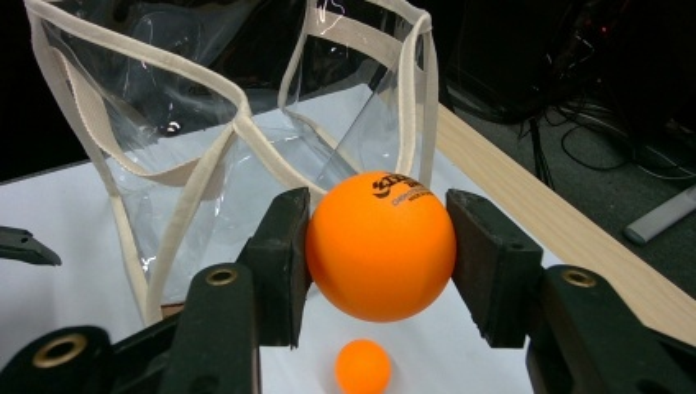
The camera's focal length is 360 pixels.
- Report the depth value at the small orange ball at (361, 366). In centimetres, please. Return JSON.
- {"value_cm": 24.1}
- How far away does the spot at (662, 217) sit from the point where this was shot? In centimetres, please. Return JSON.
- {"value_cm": 119.7}
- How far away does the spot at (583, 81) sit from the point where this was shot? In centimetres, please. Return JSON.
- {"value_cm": 163.7}
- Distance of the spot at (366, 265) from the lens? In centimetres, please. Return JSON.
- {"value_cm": 8.1}
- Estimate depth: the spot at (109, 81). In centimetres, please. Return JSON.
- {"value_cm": 26.1}
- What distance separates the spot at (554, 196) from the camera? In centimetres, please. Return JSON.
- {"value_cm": 43.5}
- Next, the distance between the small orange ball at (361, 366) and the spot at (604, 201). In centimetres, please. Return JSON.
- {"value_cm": 139.6}
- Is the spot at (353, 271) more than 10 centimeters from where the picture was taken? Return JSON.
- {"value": false}
